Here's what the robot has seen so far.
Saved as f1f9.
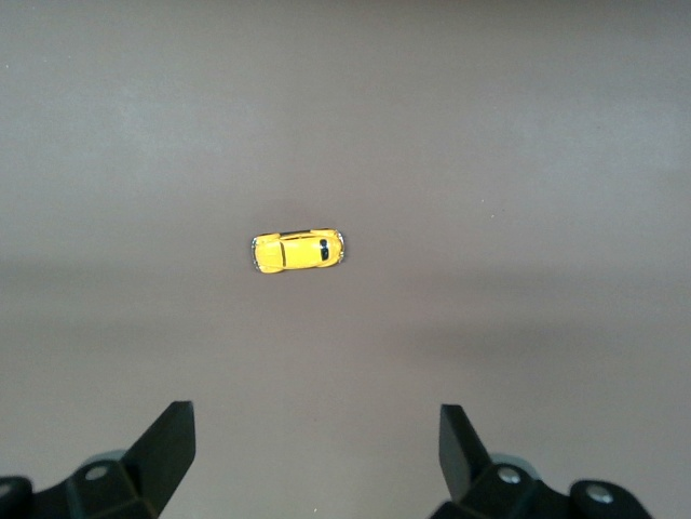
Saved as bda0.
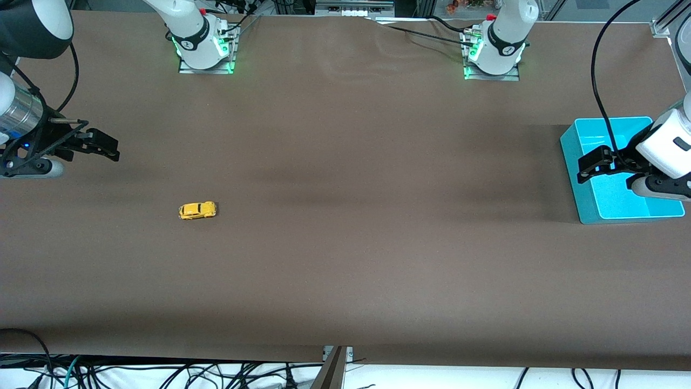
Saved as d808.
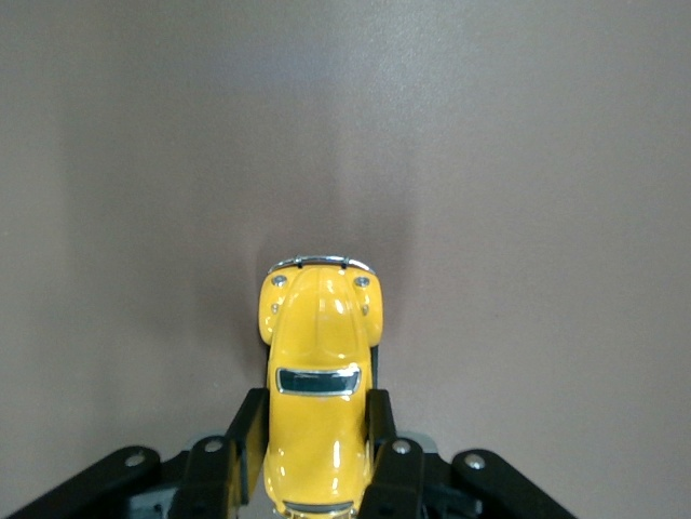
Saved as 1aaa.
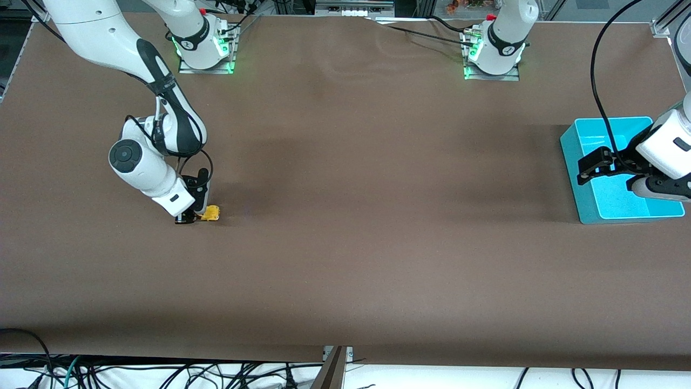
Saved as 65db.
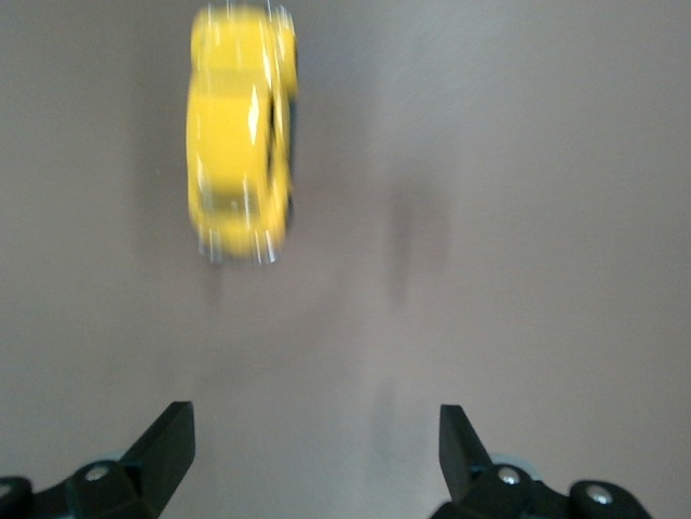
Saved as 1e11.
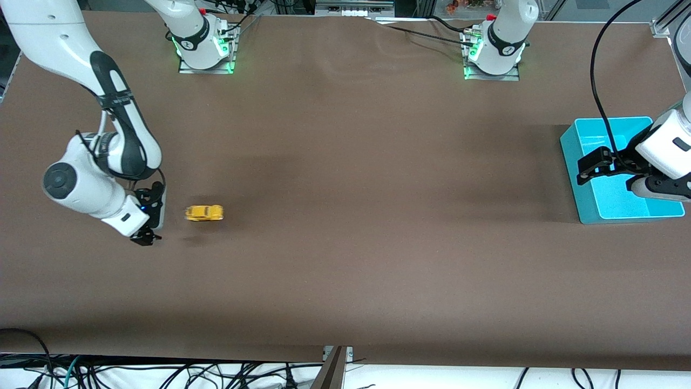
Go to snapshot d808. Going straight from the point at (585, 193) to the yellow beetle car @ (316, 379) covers 13.4 centimetres.
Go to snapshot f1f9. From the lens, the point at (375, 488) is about 58.5 centimetres away.
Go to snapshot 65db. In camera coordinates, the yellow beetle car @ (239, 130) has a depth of 15.6 centimetres.
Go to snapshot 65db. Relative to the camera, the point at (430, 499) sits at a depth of 22.3 centimetres.
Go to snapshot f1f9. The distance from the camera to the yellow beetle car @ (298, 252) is 49.3 centimetres.
